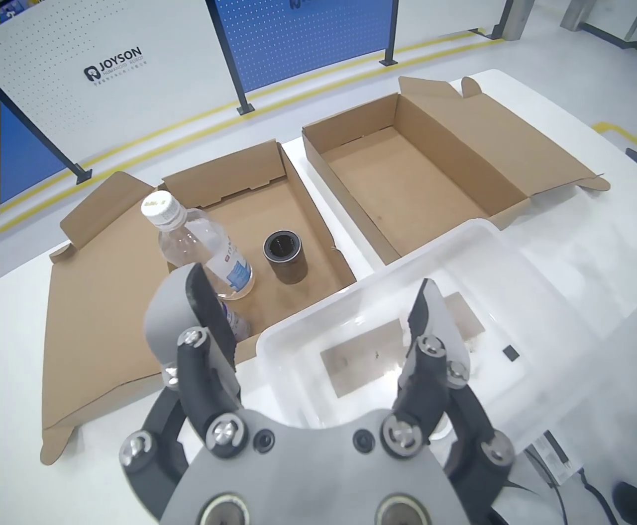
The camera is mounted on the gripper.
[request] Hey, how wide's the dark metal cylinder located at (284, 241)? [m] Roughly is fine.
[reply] 0.05 metres.
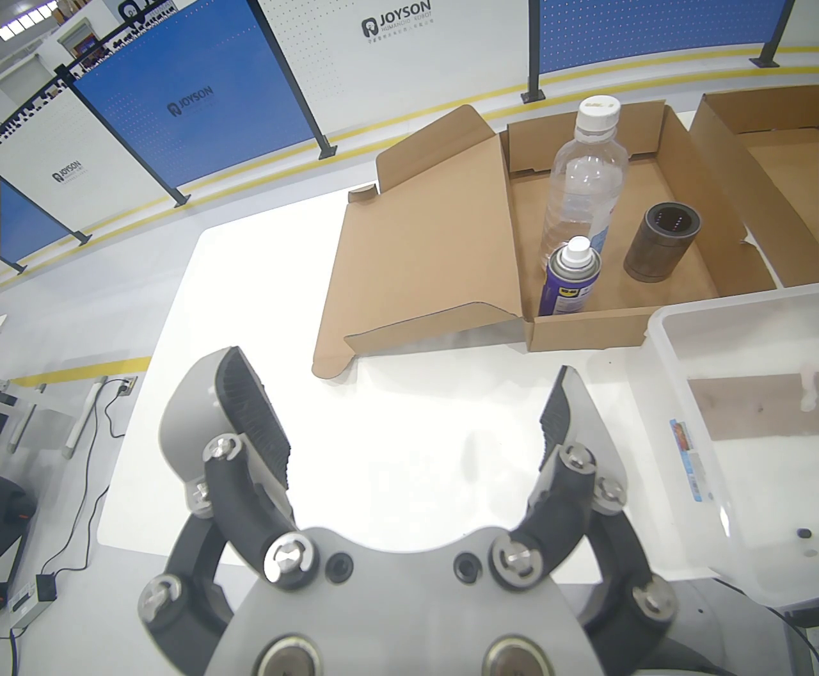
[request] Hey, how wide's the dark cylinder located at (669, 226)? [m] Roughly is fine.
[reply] 0.05 metres.
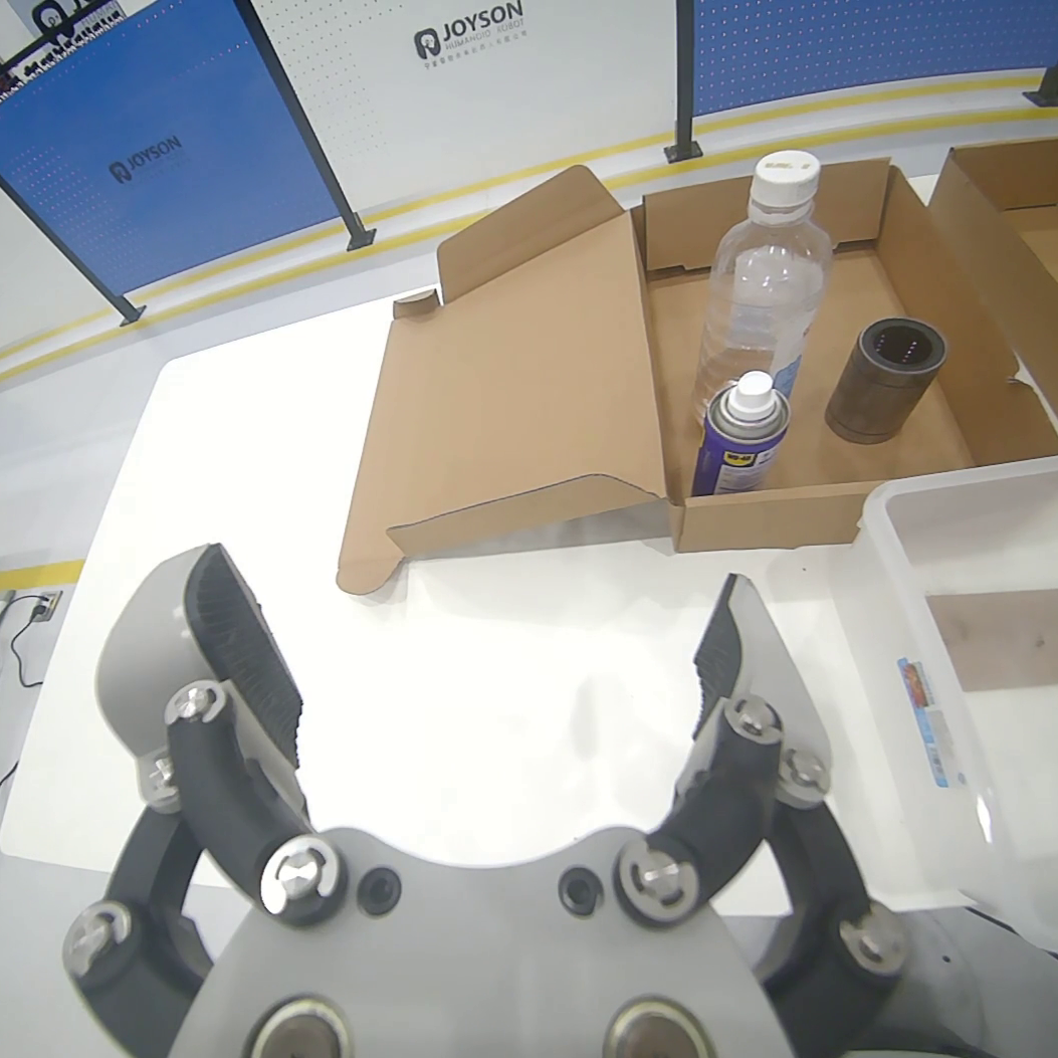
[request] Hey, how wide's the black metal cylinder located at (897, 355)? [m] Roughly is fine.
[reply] 0.05 metres.
